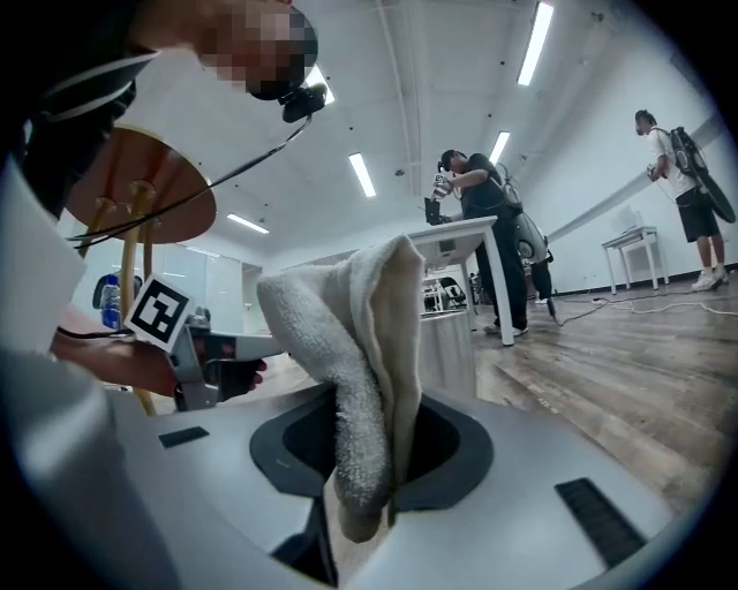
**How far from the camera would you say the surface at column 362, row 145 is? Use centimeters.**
287.2 cm

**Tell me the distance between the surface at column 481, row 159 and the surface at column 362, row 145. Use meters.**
2.887 m

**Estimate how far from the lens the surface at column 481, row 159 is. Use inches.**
40.2 in

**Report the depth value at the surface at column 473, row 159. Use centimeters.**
106.6 cm

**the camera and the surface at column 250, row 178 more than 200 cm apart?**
yes

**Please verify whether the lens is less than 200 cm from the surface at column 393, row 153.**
no

